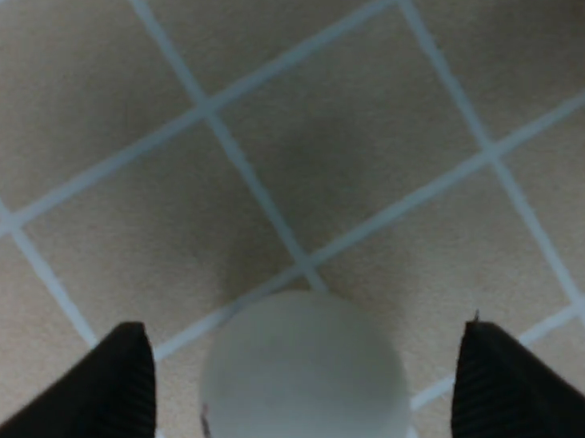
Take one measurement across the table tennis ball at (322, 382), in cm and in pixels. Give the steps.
Actual size ≈ 3.7 cm
Endpoints: (201, 382), (405, 382)
Size in pixels = 405 - 201 = 204 px
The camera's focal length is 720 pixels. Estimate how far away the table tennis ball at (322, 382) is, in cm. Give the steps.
Depth = focal length * actual size / size in pixels = 720 * 3.7 / 204 = 13.1 cm
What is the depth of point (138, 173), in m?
0.152
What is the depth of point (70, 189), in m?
0.152
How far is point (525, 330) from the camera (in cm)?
16.2
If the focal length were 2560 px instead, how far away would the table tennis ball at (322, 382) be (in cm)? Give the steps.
Depth = focal length * actual size / size in pixels = 2560 * 3.7 / 204 = 46.4 cm
